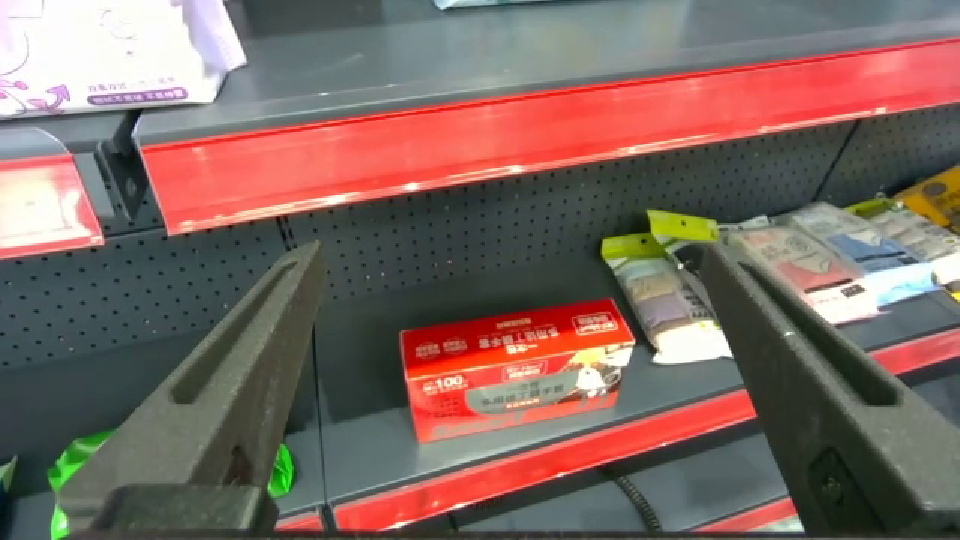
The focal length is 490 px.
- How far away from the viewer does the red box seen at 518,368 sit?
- 49 centimetres
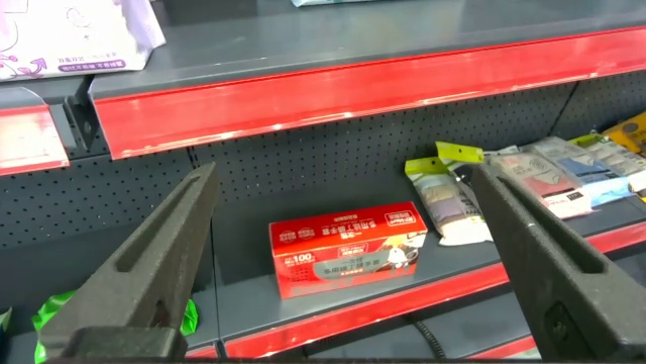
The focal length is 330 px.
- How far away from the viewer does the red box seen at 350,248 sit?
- 49 centimetres
